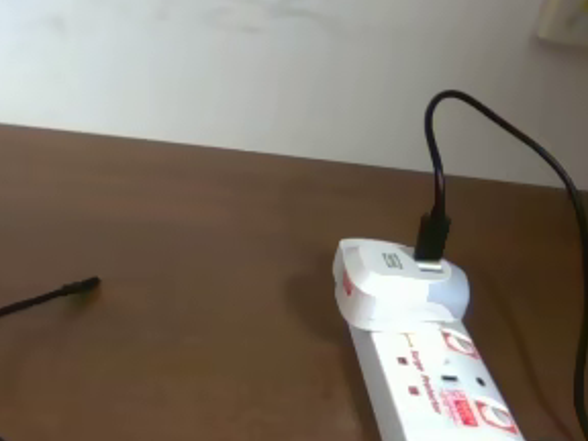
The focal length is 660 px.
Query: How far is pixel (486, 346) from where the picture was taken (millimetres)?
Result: 437 mm
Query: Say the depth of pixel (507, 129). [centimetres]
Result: 64.9 cm
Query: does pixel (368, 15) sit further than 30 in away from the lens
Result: no
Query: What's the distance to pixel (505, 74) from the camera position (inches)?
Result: 24.9 in
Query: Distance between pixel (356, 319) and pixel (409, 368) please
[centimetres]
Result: 4.0 cm
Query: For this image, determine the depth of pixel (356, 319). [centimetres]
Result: 37.7 cm
